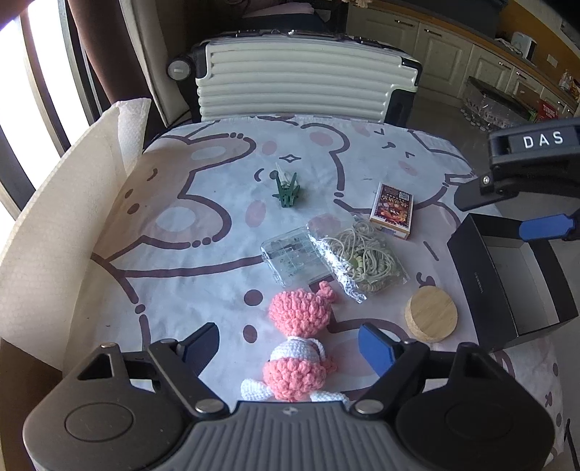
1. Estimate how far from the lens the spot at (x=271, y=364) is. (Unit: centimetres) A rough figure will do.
Somewhere near 23 cm.
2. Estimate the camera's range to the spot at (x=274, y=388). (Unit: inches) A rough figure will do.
9 in, roughly.
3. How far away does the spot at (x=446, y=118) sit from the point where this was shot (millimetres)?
The spot at (x=446, y=118) sits about 926 mm away.
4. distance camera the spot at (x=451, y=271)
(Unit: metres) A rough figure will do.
It's roughly 0.33 m from the lens.
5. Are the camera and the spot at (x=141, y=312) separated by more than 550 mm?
no
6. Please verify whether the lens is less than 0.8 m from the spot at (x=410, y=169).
yes
